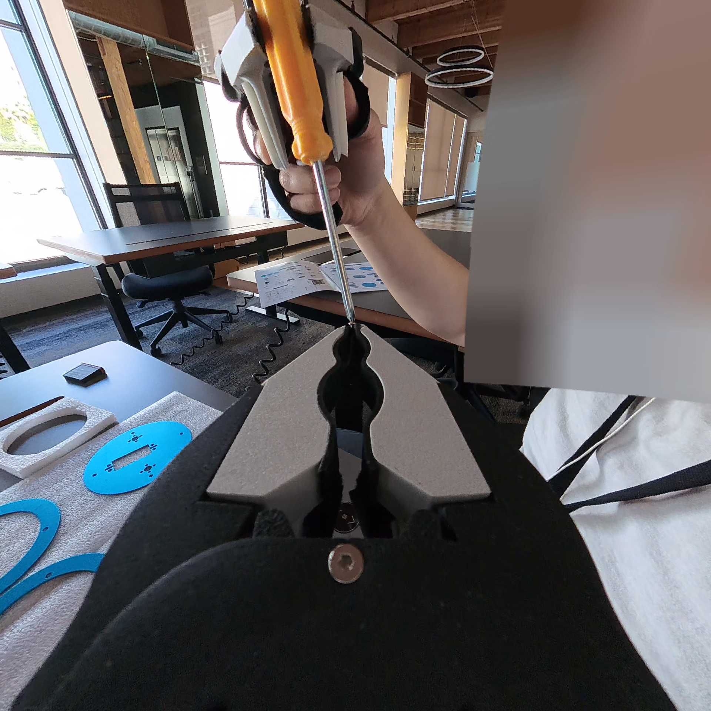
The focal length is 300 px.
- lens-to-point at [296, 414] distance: 3.3 in.
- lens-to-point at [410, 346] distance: 47.1 in.
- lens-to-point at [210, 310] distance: 90.4 in.
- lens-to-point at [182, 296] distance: 76.4 in.
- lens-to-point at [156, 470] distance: 14.6 in.
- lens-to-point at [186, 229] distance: 69.2 in.
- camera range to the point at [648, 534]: 7.8 in.
